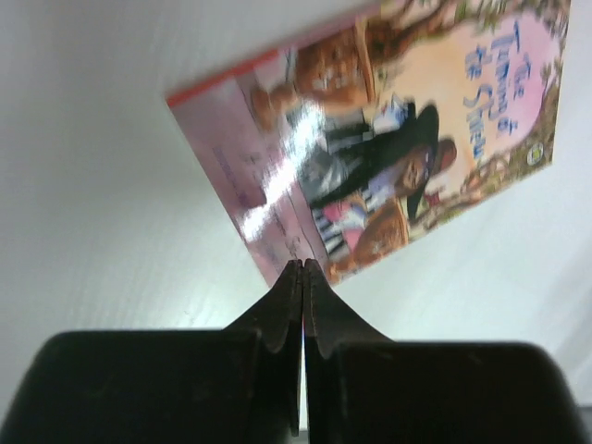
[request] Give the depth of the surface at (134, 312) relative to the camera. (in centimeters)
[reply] The camera is 18 centimeters from the surface at (134, 312).
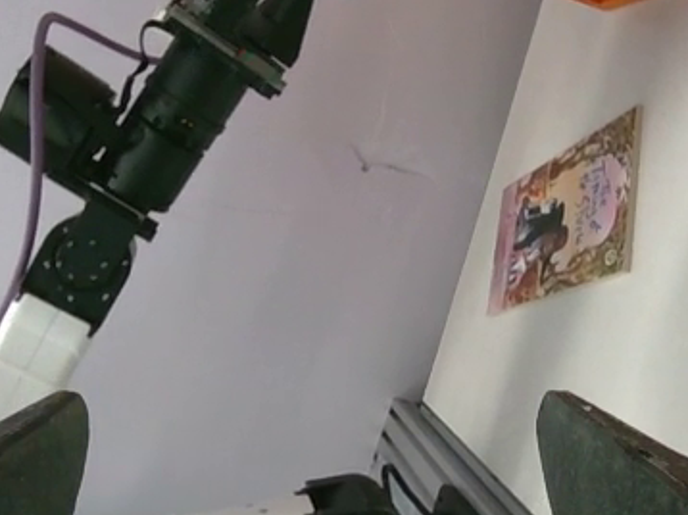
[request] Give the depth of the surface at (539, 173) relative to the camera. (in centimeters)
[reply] The camera is 69 centimeters from the surface at (539, 173).
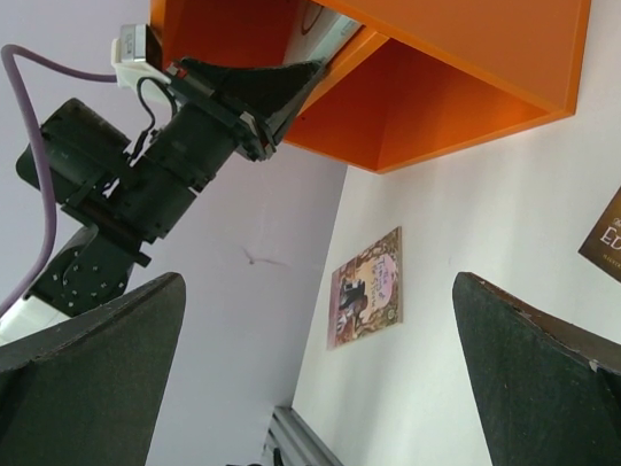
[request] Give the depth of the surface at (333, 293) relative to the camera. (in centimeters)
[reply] The camera is 73 centimeters from the surface at (333, 293).
